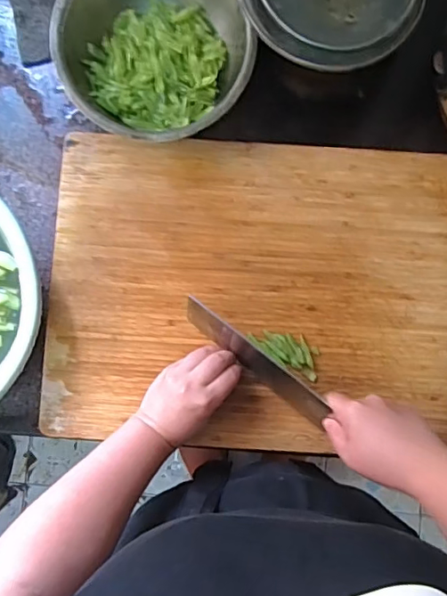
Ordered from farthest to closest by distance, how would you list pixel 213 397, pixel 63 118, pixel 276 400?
pixel 63 118
pixel 276 400
pixel 213 397

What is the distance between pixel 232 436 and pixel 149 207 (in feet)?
0.867

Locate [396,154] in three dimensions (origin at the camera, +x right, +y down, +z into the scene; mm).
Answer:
(193, -157, 595)

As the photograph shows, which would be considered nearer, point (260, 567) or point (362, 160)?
point (260, 567)

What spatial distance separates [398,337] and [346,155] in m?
0.208

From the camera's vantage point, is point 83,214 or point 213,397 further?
point 83,214

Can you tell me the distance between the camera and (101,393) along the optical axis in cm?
55.4

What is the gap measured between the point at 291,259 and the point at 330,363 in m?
0.119

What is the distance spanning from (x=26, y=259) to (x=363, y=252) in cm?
34.5

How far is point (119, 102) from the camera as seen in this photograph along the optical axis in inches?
23.14

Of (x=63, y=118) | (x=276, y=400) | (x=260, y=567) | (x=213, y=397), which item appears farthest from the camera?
(x=63, y=118)

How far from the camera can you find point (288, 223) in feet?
1.878

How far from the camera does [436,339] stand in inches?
21.78

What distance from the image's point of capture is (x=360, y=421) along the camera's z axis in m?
0.423

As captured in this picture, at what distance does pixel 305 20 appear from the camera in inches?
21.05

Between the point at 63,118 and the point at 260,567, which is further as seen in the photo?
the point at 63,118

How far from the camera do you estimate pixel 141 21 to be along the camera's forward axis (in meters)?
0.591

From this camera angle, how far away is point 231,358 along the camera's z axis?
1.691 ft

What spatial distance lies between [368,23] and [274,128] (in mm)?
147

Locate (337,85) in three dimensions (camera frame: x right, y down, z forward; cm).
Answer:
(11.8, -21.4, 55.4)

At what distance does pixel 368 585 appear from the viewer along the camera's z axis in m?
0.246

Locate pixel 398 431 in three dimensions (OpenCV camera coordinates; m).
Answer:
(0.140, 0.107, 0.409)

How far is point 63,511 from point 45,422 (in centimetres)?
18.0
